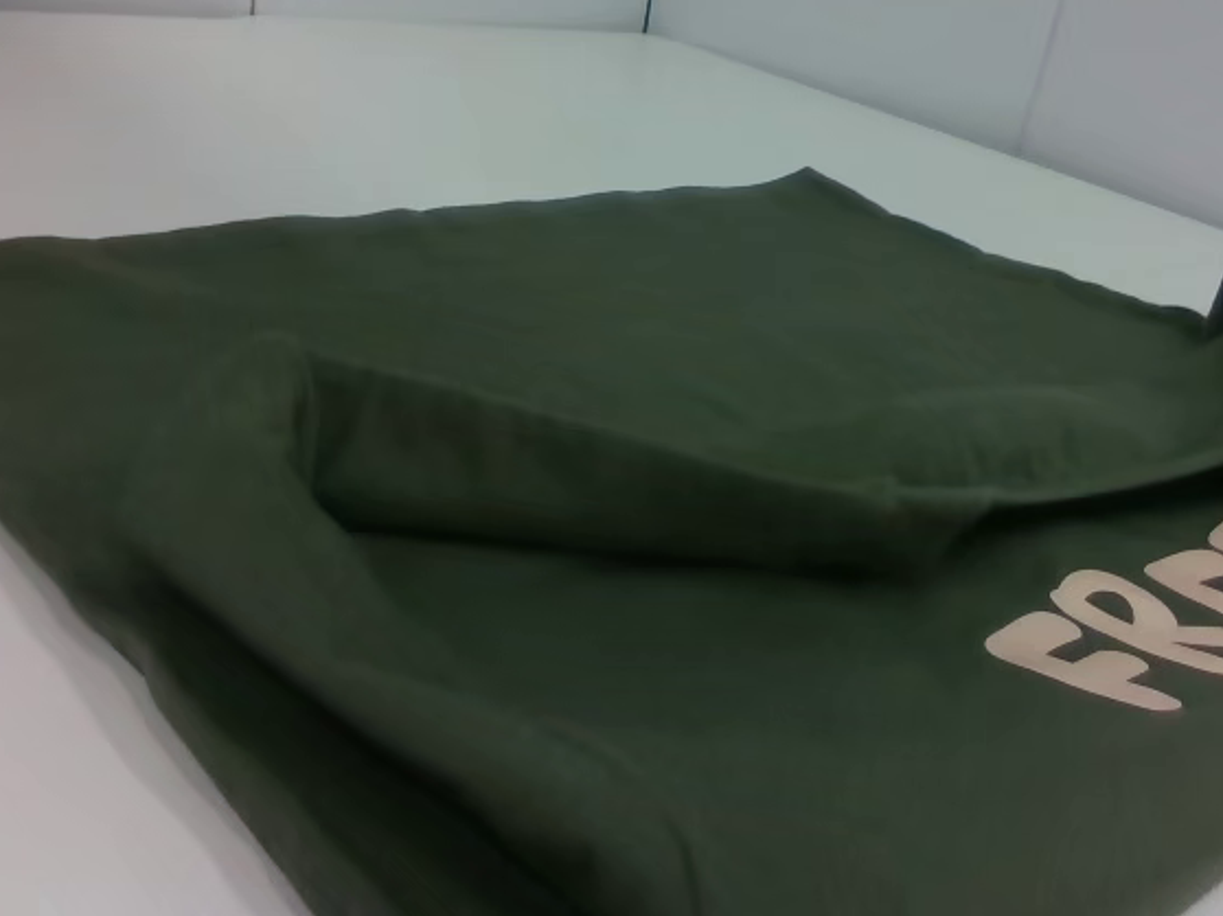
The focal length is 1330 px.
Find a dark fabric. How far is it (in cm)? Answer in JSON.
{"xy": [559, 555], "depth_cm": 33.8}
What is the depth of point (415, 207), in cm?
61.6
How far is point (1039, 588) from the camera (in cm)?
36.2
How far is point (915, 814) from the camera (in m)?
0.27
